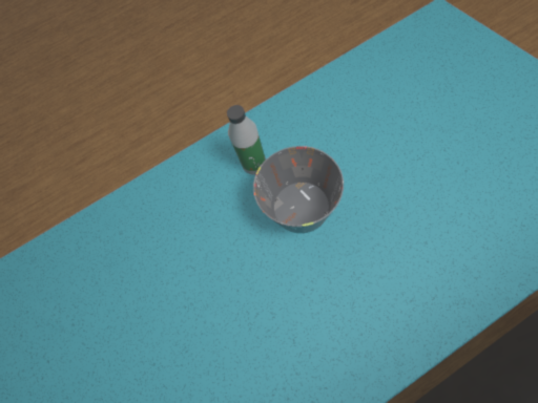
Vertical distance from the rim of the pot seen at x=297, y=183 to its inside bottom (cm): 10 cm
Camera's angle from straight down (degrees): 26°
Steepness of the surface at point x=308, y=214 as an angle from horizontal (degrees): 0°
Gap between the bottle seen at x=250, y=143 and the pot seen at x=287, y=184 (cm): 4 cm
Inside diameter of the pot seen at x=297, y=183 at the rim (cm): 15 cm
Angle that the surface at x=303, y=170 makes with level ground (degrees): 78°
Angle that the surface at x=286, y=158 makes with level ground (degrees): 78°
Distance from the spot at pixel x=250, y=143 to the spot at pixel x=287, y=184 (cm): 12 cm
